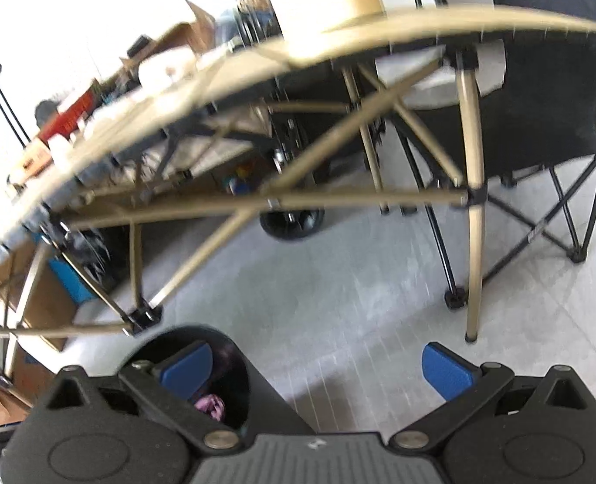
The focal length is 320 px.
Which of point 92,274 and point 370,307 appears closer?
point 370,307

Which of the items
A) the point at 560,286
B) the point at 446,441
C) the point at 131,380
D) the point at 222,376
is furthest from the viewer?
the point at 560,286

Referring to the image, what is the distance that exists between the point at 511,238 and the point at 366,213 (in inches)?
15.01

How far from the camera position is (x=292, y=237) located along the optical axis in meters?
0.83

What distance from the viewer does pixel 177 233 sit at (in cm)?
114.0

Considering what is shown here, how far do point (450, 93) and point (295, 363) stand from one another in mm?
1347

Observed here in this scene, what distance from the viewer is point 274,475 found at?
0.144 feet

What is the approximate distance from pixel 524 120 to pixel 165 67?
591 mm

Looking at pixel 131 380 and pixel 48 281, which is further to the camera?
pixel 48 281

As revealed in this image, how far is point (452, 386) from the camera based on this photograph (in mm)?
94

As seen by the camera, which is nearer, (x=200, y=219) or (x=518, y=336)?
(x=518, y=336)

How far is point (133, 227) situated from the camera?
1.359 ft

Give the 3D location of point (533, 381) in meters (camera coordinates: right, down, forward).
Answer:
(0.067, 0.039, 0.068)

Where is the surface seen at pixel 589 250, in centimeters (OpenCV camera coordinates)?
(63.8, 0.3, 49.8)

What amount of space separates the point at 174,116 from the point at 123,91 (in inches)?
25.34

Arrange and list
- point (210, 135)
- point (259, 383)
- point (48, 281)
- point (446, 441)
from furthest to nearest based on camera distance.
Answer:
point (48, 281), point (210, 135), point (259, 383), point (446, 441)

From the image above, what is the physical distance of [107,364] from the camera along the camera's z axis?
2.473 ft

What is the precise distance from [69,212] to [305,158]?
222 millimetres

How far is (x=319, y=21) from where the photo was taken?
320mm

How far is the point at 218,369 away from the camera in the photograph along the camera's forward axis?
0.41m

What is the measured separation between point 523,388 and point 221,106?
0.550ft

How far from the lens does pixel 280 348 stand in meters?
0.62

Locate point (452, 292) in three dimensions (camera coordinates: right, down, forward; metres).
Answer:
(0.287, 0.092, 0.548)
